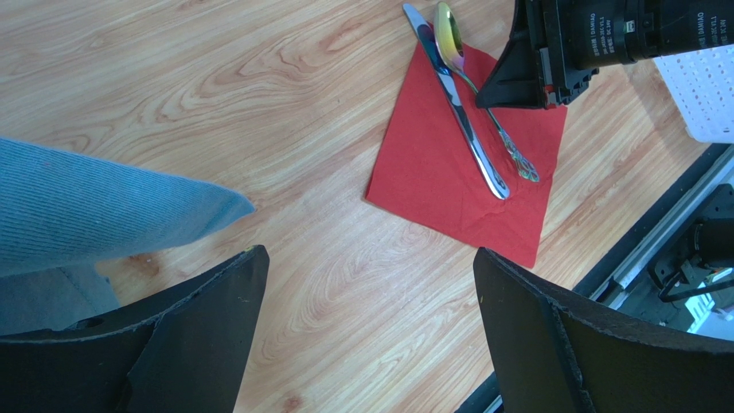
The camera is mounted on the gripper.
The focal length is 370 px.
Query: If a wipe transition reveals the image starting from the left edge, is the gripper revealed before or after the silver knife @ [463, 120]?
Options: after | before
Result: before
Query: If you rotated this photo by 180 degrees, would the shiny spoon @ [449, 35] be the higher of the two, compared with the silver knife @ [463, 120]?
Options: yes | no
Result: no
